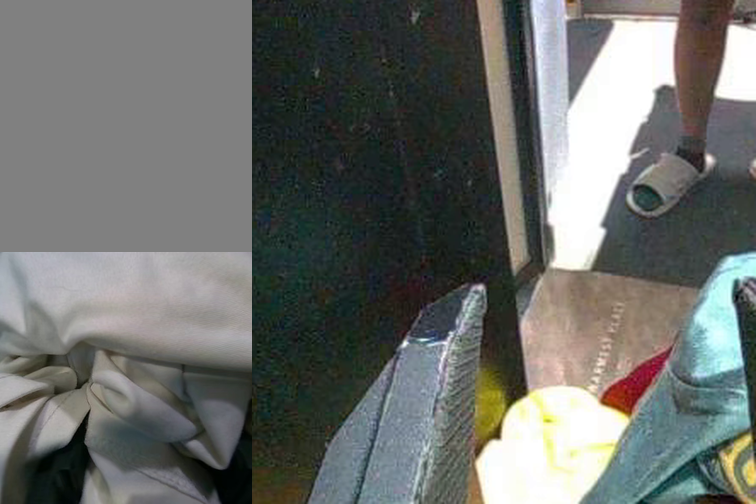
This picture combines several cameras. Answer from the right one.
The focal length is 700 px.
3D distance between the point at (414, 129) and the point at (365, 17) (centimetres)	6.1
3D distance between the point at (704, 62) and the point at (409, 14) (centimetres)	116.1
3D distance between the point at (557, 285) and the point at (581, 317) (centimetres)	9.1
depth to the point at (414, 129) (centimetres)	30.5
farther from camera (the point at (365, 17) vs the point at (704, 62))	point at (704, 62)
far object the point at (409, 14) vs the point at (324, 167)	point at (409, 14)
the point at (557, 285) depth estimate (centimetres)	130.1
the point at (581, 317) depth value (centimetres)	123.8
